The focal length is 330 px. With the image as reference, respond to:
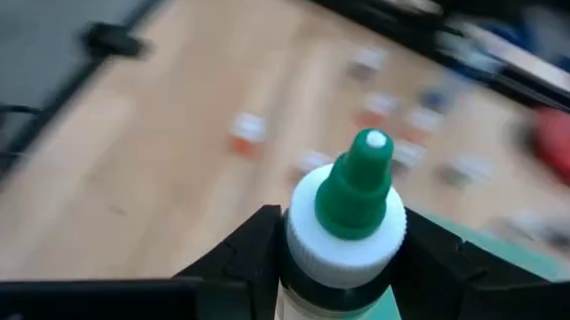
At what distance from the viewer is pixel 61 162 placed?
0.262 meters

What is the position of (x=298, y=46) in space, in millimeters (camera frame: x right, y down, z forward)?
(18, -148, 428)

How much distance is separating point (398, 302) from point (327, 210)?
0.038 m

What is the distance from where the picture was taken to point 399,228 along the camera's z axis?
7.6 cm

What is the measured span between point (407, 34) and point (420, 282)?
506 mm

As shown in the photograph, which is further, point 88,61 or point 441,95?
point 441,95

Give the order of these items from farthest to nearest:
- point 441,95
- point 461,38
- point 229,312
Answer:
1. point 461,38
2. point 441,95
3. point 229,312

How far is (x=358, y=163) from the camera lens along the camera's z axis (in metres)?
0.063

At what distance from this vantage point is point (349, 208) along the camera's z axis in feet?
0.222

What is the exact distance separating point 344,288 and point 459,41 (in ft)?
1.762

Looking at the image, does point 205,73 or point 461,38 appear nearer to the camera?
point 205,73

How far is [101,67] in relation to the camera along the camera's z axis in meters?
0.318

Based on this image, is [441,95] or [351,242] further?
[441,95]

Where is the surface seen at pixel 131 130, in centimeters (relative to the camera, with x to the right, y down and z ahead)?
(-13.5, -2.6, 29.5)

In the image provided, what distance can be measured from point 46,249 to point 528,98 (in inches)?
26.52

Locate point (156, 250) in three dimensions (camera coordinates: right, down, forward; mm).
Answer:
(-97, 69, 252)

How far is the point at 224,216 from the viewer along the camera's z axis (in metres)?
0.283

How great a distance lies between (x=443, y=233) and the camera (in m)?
0.078

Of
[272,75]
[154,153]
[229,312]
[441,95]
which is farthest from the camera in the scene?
[441,95]

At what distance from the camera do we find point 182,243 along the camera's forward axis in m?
0.260

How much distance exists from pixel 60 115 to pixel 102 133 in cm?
3.7

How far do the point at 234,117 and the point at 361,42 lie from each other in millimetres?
253

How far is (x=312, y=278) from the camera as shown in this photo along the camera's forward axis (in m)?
0.077
